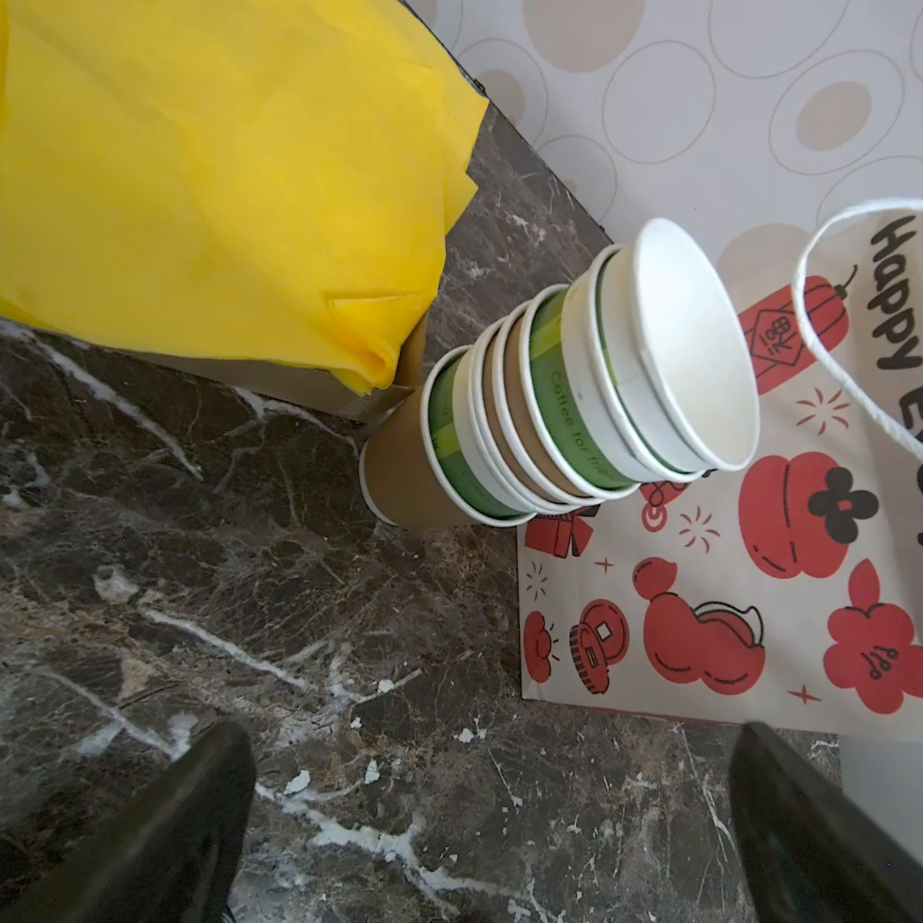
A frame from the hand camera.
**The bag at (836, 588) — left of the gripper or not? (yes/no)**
no

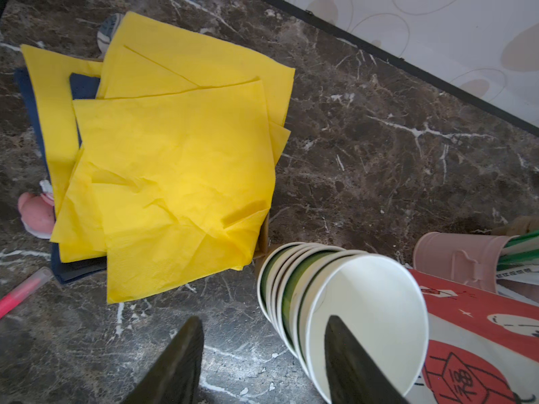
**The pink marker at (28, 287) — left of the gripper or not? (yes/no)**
yes

